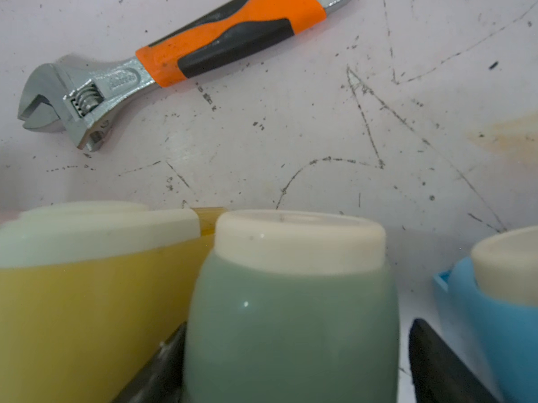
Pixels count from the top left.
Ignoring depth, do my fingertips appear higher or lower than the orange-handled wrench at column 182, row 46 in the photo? lower
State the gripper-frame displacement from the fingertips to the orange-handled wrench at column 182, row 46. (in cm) 6 centimetres to the left, 7 centimetres up, 10 centimetres forward
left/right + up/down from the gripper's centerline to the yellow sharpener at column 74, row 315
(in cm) 6 centimetres to the left, 2 centimetres up
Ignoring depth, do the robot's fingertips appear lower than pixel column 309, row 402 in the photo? no
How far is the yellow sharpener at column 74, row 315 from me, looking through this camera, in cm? 8 centimetres
